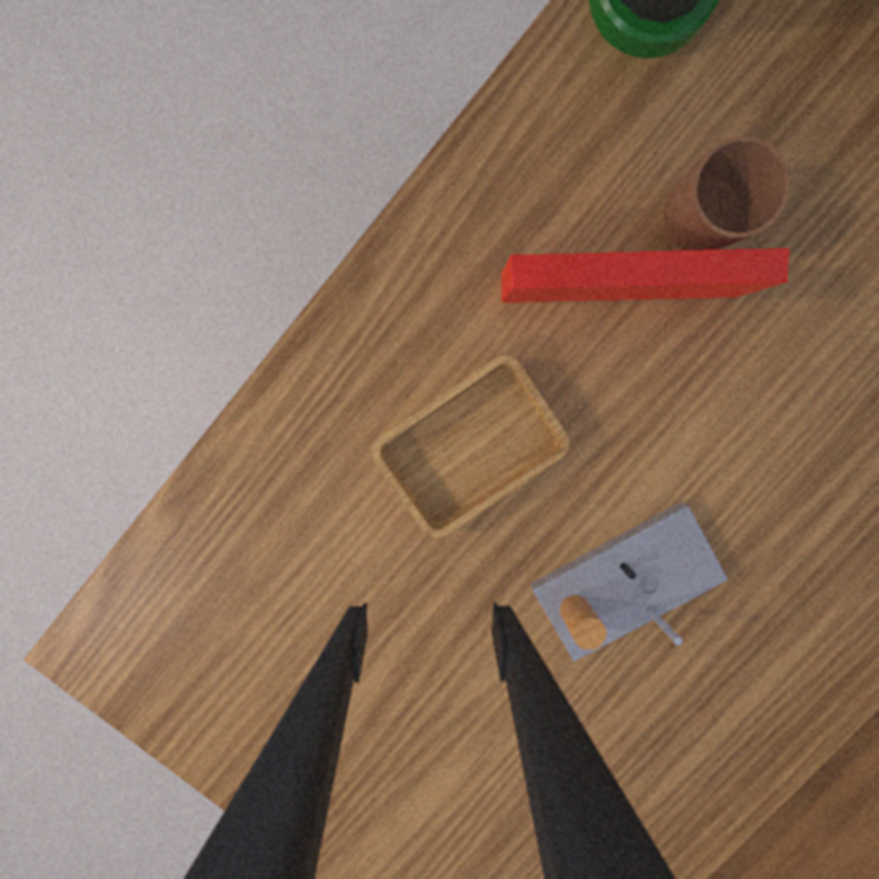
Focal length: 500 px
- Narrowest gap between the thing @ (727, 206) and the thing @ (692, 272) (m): 0.009 m
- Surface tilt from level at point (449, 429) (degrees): 0°
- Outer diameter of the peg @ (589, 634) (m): 0.024 m
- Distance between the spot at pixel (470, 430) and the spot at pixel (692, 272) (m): 0.186 m
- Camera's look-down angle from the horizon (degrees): 84°
